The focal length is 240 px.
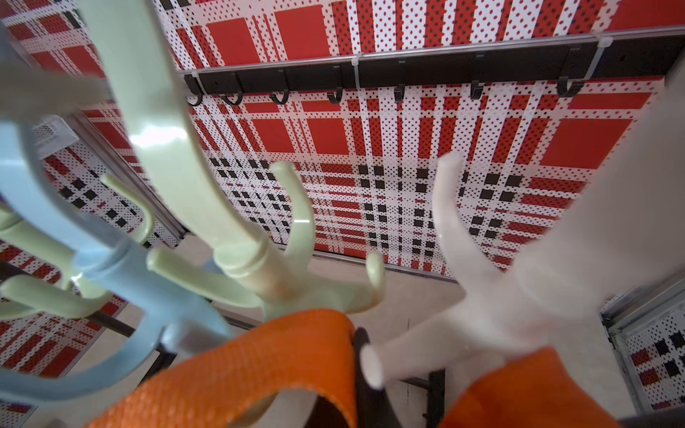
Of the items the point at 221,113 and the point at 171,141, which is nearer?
the point at 171,141

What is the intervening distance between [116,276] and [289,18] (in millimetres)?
342

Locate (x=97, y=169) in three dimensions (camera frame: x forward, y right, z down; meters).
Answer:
(0.637, -0.660, -0.101)

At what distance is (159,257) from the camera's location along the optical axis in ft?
0.243

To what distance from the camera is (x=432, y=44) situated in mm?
285

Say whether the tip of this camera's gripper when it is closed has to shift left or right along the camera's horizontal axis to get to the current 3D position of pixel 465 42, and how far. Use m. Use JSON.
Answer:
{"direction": "right", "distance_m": 0.137}

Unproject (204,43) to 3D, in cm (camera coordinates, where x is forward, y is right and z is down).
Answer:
(36.6, -21.5, -23.8)

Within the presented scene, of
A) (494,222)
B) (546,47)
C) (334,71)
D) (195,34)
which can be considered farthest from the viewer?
(494,222)

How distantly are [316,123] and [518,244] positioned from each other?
44.3cm

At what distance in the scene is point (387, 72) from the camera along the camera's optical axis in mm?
286

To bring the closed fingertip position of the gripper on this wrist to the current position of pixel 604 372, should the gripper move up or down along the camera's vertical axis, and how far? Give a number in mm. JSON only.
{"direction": "down", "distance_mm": 212}

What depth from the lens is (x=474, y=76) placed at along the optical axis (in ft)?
0.862

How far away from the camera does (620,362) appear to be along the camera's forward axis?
423mm

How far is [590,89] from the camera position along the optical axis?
10.63 inches

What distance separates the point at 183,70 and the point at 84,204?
0.507 metres

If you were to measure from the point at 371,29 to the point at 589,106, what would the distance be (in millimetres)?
271

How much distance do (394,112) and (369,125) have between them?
0.148 ft

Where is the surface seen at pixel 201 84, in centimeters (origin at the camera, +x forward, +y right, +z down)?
(37.4, -22.5, -18.4)

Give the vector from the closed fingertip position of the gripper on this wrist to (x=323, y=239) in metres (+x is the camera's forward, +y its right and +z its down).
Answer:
(0.595, -0.061, 0.027)

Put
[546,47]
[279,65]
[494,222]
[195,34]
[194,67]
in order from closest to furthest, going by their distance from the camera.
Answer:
[546,47] → [279,65] → [195,34] → [194,67] → [494,222]

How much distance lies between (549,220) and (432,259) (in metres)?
0.248

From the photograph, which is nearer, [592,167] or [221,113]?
[592,167]

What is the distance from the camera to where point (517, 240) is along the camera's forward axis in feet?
1.530

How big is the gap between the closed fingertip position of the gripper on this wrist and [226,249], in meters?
0.059

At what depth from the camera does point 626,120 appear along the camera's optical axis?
279 millimetres

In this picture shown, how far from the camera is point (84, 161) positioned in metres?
0.613

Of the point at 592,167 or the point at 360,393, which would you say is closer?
the point at 360,393
